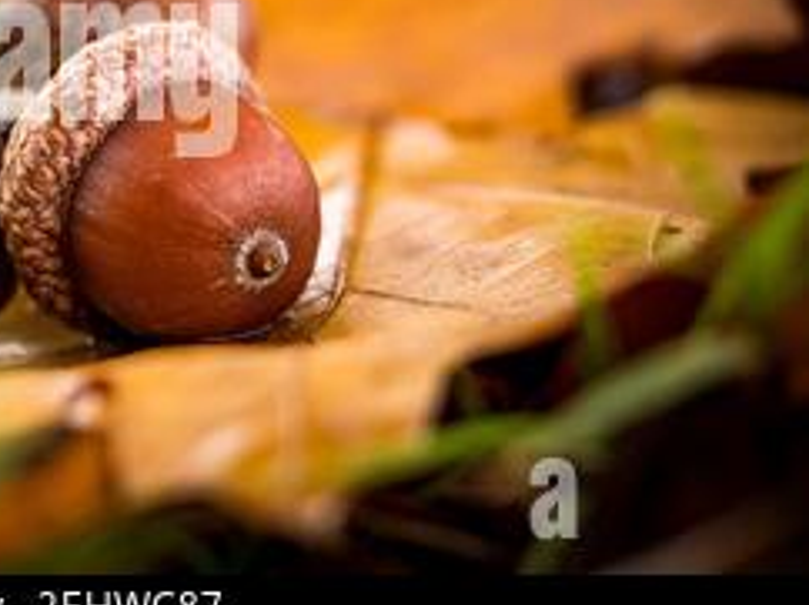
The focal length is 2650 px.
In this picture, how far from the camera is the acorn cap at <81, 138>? 162 mm
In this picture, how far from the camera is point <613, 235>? 159 mm
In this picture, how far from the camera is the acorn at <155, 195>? 158 mm
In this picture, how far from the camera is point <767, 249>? 133 mm
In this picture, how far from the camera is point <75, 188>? 162 mm
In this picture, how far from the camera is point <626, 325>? 138 mm
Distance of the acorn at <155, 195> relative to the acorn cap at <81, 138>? 6 mm
